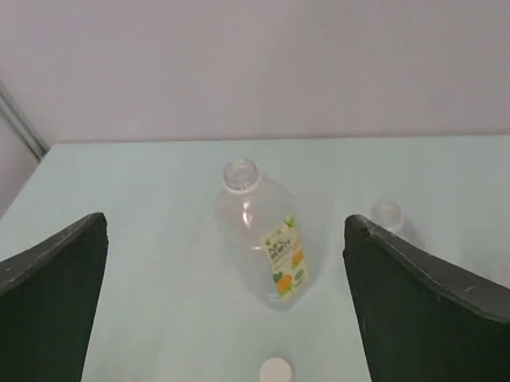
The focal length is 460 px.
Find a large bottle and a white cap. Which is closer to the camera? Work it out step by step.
Large bottle: at (254, 210), depth ≈ 48.6 cm
White cap: at (275, 374), depth ≈ 54.4 cm
Comparison: 48.6 < 54.4
Closer to the camera: large bottle
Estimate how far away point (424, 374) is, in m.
0.09
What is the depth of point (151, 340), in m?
0.62
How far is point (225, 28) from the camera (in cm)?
70.2
